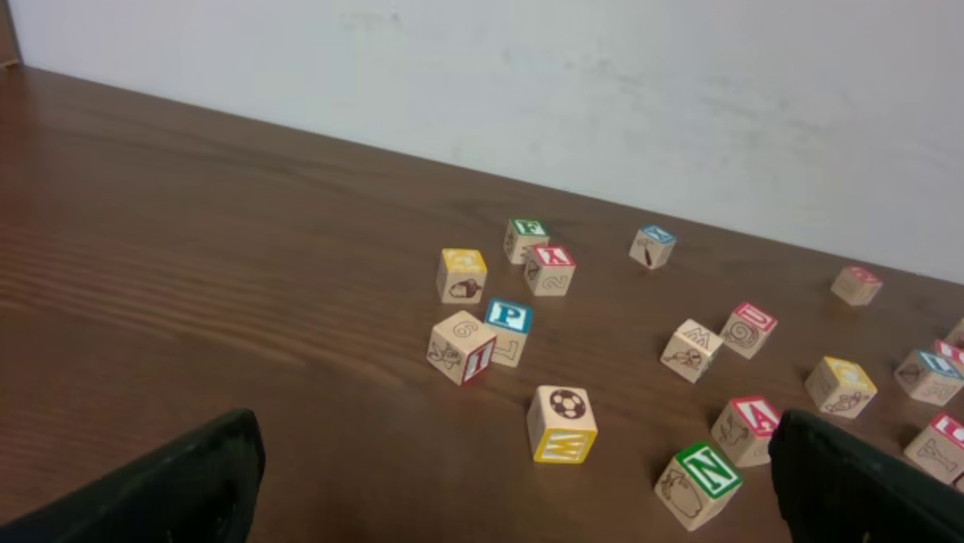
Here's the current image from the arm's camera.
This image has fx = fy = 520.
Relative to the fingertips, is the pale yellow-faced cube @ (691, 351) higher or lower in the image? Higher.
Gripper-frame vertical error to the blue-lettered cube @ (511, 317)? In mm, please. Down by 115 mm.
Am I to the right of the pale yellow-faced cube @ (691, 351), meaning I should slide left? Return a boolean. False
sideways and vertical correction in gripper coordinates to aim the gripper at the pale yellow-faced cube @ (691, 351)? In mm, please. Right by 128 mm / down by 151 mm.
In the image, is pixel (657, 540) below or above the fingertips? Below.
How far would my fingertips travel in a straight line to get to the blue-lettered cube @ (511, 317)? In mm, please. 249 mm.
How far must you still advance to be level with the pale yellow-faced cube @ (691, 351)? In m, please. 0.232 m.
